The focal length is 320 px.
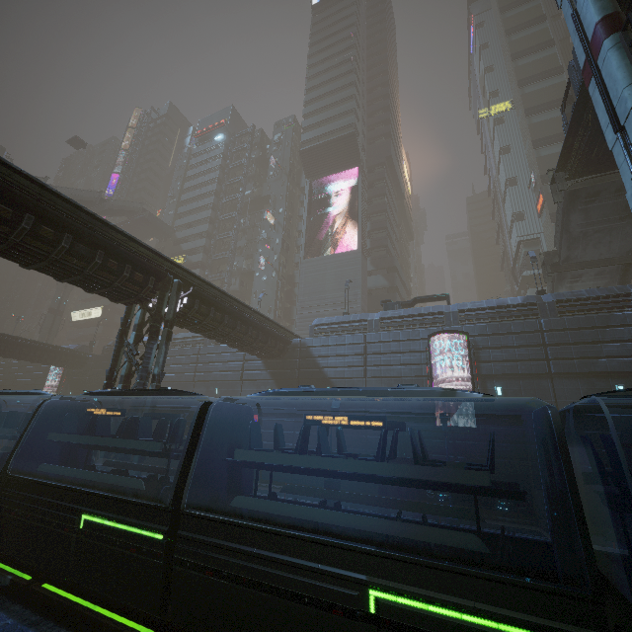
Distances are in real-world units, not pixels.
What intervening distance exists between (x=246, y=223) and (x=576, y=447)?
2194 inches

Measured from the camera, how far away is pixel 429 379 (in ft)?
74.3

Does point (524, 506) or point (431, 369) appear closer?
point (524, 506)

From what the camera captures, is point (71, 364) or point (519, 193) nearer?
point (71, 364)

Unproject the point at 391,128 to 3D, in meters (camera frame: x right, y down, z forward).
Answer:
(12.47, -30.89, 52.16)

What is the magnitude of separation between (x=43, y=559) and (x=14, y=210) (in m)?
11.8

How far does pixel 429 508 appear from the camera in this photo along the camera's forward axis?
7.61 metres

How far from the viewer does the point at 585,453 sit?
17.9 metres

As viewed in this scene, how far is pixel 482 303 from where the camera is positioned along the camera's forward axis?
23.7 metres

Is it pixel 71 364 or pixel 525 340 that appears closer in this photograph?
pixel 525 340

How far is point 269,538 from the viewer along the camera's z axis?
656 cm

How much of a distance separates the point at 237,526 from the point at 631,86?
17.7 meters

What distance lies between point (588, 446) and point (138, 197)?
87446mm

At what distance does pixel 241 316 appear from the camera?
22438 millimetres

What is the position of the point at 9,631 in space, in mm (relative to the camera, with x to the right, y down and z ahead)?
(-7891, 8120, 8133)

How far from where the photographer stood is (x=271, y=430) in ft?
88.2

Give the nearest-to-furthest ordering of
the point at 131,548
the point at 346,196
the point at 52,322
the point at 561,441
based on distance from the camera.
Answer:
the point at 561,441 < the point at 131,548 < the point at 52,322 < the point at 346,196

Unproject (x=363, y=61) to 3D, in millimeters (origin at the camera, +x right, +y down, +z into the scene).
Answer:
(8729, -46345, 57594)

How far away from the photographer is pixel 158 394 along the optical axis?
10.7m

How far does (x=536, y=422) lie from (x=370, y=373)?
58.9ft

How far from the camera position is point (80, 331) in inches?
2566

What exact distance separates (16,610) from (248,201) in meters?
57.5

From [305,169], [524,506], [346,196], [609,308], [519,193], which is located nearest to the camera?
[524,506]
